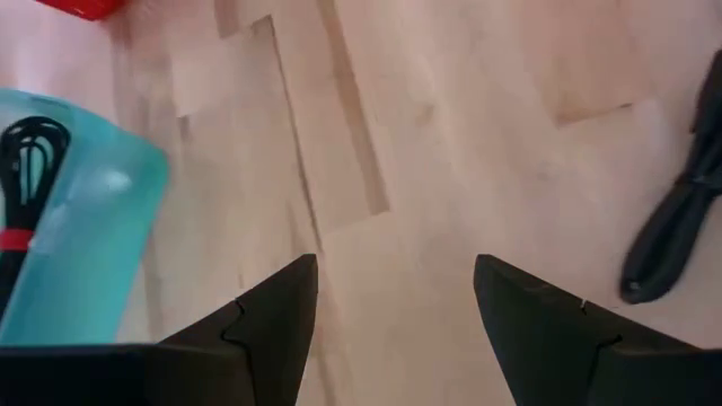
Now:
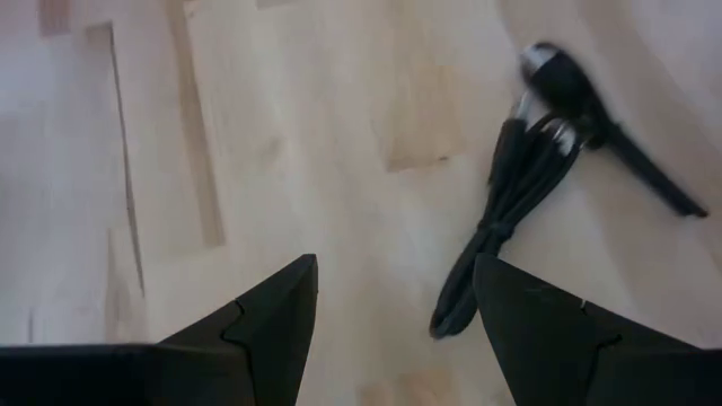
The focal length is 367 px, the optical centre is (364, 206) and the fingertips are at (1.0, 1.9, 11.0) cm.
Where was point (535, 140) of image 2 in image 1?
out of view
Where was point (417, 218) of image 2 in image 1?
[594, 175]
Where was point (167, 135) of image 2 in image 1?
[327, 110]
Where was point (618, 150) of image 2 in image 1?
out of view
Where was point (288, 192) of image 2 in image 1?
[446, 156]
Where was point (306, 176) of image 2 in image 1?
[464, 139]
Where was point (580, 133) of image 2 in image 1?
out of view
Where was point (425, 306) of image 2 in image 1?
[608, 270]
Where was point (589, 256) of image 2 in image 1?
out of view
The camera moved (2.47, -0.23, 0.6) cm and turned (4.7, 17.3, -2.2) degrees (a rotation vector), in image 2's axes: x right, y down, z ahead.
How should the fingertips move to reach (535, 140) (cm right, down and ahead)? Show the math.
Match in image 1: out of view, so can't triangulate
Depth by eye ≈ 18.4 cm
Right of the camera = (x − centre x) × depth / focal length = (535 − 364) × 18.4 / 367 = 8.6 cm
Down from the camera = (y − centre y) × depth / focal length = (140 − 206) × 18.4 / 367 = -3.3 cm
From the fingertips = (right, down, depth) − fingertips = (8.6, -3.3, 18.4) − (1.0, 1.9, 11.0) = (7.6, -5.2, 7.4) cm
If I closed now, would that point be between the fingertips? no
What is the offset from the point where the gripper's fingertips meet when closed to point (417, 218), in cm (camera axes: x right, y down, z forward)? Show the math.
Match in image 1: (594, 175)
Lens distortion: small
Corrected for the turn = (594, 175) rotated by (-4.7, -17.3, 2.2) degrees = (461, 213)
Parallax in x = 461 − 417 = 44 px
Pixels from centre = 461 − 364 = 97 px
Depth = (focal length × move right − pixels from centre × move ahead) / parallax = (367 × 2.47 − 97 × 0.6) / 44 = (906.49 − 58.2) / 44 = 848.29 / 44 = 19.3 cm
Right of the camera = (x − centre x) × depth / focal length = (417 − 364) × 19.3 / 367 = 2.8 cm
Down from the camera = (y − centre y) × depth / focal length = (218 − 206) × 19.3 / 367 = 0.6 cm
From the fingertips = (right, down, depth) − fingertips = (2.8, 0.6, 19.3) − (1.0, 1.9, 11.0) = (1.8, -1.3, 8.3) cm
If I closed now, would that point be between the fingertips? no
